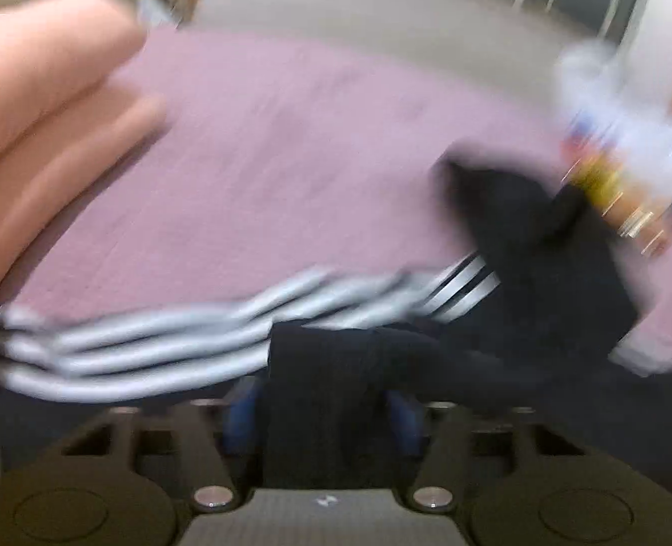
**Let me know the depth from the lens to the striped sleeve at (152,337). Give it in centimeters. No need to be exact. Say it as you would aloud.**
twenty-one centimetres

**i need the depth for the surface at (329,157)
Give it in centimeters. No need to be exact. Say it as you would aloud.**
forty-four centimetres

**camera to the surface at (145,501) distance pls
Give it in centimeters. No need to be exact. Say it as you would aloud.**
five centimetres

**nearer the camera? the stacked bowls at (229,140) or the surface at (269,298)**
can't see any stacked bowls

